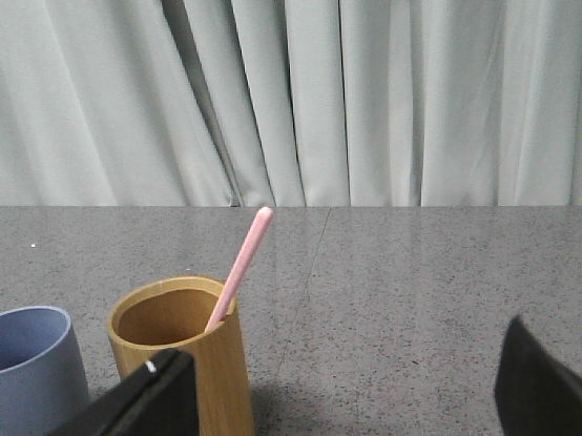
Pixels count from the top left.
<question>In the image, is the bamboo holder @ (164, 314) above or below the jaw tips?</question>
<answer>Above.</answer>
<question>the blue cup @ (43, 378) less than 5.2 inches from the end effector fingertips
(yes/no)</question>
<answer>No.</answer>
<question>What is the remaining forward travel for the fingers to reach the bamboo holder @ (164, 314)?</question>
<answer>9 inches.</answer>
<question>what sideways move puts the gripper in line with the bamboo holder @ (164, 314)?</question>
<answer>Left by 5 inches.</answer>
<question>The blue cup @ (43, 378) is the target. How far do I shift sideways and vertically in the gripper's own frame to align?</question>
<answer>Left by 8 inches, down by 5 inches.</answer>
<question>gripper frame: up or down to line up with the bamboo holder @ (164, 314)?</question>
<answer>Down.</answer>
